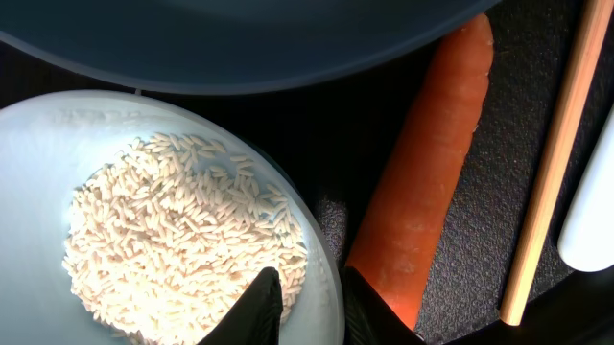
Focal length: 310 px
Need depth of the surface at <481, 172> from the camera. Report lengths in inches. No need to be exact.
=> 4 inches, roughly.
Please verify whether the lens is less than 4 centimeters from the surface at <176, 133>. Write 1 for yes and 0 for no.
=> 0
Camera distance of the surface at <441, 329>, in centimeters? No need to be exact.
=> I'd estimate 13 centimeters.
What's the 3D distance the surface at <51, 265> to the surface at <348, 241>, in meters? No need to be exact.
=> Straight line: 0.11 meters.
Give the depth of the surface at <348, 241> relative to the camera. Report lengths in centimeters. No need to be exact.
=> Roughly 12 centimeters.
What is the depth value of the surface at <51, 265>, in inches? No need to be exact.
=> It's about 4 inches away.
